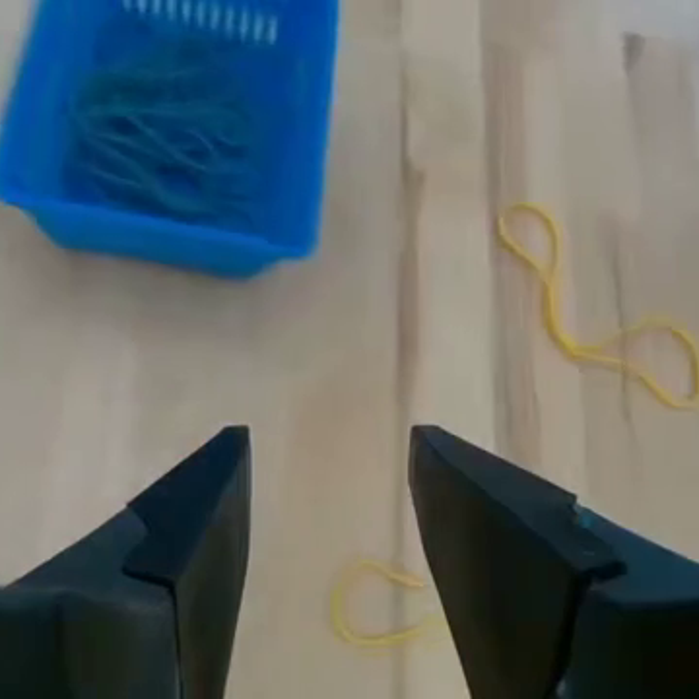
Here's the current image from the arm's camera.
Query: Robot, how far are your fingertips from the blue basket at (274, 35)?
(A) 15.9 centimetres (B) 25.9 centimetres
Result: B
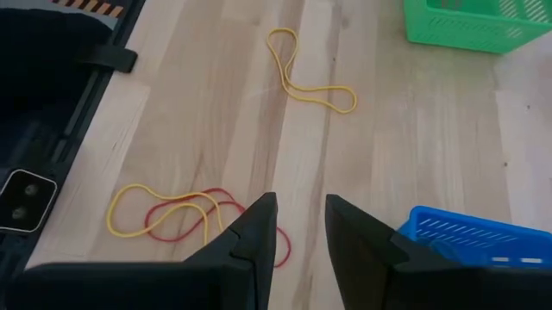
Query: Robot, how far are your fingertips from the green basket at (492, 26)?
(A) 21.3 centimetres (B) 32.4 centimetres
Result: B
